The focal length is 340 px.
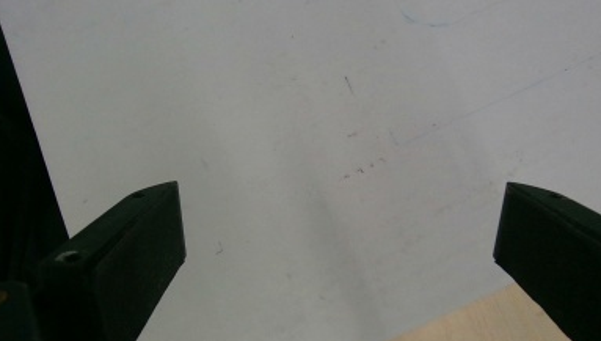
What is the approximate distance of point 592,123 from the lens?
25.1cm

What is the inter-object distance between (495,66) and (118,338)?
29.3 centimetres

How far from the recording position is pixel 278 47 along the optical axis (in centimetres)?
27.0

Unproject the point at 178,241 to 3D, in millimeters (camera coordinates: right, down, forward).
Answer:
(-33, 19, 93)

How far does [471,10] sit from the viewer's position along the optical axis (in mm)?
269

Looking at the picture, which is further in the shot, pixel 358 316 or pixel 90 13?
pixel 90 13

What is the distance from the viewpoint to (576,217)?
7.2 cm

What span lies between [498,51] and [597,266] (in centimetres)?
24.8

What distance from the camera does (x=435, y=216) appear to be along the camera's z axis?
0.245m

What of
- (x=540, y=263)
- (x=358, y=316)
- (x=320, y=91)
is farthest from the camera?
(x=320, y=91)

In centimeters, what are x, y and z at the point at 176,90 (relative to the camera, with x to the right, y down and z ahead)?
(-9.6, -6.2, 26.7)

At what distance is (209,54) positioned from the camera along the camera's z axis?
0.271 m

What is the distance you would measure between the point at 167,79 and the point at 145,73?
1.9 centimetres

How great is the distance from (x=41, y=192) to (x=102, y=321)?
0.399m

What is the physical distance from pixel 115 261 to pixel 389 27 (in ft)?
0.868

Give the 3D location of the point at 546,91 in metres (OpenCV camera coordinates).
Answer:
(0.189, -0.060, 0.256)

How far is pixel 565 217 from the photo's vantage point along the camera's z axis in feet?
0.238

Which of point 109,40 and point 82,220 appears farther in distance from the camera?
point 109,40

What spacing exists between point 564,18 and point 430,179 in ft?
0.560

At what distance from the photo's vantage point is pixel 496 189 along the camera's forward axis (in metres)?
0.246

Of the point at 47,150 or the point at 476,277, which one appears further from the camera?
the point at 47,150

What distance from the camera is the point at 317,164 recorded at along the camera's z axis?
10.01 inches

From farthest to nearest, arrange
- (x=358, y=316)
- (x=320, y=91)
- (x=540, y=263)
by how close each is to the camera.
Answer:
(x=320, y=91), (x=358, y=316), (x=540, y=263)
